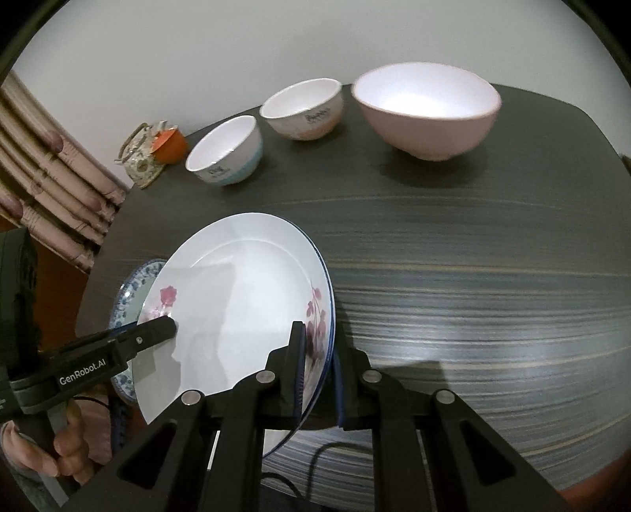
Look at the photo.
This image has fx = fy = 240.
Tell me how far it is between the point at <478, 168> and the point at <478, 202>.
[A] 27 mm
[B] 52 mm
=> [B] 52 mm
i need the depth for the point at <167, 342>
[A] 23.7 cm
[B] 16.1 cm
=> [B] 16.1 cm
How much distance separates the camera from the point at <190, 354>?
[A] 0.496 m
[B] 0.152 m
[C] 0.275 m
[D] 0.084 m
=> [B] 0.152 m
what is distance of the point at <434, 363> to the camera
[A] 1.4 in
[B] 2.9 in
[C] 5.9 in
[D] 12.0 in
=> [C] 5.9 in
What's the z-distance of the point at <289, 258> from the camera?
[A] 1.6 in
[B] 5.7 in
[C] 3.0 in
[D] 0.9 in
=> [B] 5.7 in
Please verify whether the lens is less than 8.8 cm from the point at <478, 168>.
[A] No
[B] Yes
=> [A] No
